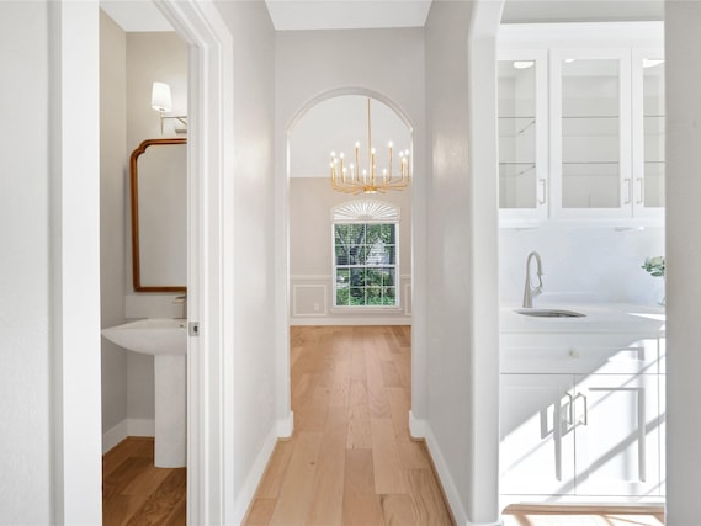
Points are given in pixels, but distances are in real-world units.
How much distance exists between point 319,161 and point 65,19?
256 inches

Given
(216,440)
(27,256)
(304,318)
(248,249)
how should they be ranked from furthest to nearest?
(304,318) > (248,249) > (216,440) > (27,256)

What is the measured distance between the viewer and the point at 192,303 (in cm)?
170

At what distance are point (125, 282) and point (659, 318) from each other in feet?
10.2

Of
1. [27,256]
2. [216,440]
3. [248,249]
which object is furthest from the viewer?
[248,249]

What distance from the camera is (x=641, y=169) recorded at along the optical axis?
2.29 meters

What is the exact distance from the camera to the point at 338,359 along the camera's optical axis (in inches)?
200

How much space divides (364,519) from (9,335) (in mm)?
1787

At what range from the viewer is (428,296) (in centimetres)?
276

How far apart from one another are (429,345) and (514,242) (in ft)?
2.82

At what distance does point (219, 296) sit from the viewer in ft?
5.65

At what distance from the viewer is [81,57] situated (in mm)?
825

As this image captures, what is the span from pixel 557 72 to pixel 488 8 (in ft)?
2.89

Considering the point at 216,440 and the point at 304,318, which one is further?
the point at 304,318

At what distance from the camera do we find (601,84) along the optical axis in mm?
2281

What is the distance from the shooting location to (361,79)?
9.41 ft

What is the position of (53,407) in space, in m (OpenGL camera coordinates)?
(-0.55, -0.26, -0.77)

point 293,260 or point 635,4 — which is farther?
point 293,260

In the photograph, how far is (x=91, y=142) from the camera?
0.86 meters

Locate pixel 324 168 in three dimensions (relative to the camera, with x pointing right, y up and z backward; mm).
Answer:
(-447, 1644, -7276)

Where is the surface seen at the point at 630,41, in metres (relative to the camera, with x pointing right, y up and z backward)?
(1.50, 1.19, -2.24)

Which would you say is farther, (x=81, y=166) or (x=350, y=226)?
(x=350, y=226)

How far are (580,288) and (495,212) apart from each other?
51.8 inches
